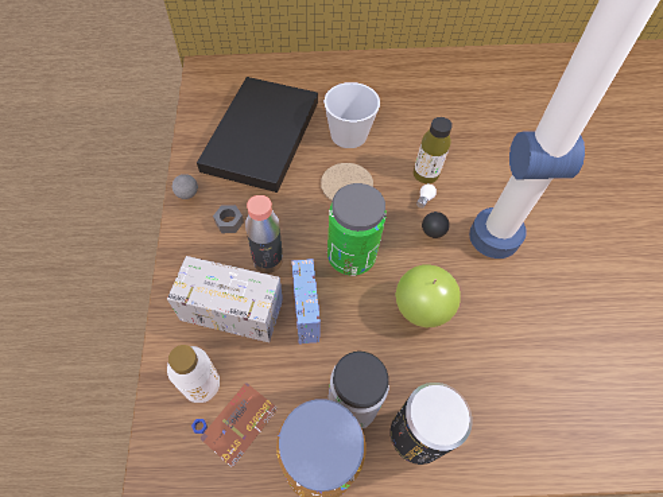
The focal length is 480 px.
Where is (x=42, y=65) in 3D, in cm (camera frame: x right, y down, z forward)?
(-134.8, -85.6, 214.9)

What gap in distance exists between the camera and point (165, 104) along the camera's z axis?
2.043m

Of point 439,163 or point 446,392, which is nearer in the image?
point 446,392

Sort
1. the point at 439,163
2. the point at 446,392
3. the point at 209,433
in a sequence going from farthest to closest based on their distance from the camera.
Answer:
the point at 439,163 > the point at 209,433 > the point at 446,392

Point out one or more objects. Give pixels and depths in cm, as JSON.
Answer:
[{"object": "bottle", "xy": [433, 151], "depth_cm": 72.7}, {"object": "jar", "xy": [360, 385], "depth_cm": 49.6}, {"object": "cup", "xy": [351, 108], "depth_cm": 83.2}]

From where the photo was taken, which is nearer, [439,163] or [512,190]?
[512,190]

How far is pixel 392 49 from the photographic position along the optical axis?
0.962m

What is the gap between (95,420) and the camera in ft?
4.526

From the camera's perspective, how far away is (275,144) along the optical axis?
790mm

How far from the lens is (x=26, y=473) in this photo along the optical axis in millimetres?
1302

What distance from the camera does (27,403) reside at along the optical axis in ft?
4.577

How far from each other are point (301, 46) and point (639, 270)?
0.698 meters

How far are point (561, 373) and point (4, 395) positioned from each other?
4.993 ft

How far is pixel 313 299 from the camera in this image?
599 mm

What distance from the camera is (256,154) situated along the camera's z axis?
0.778m

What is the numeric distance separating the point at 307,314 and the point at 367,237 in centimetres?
12.2

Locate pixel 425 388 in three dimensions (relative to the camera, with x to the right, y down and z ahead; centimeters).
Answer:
(9.5, 14.4, 50.2)

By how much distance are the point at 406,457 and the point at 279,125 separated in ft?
1.782
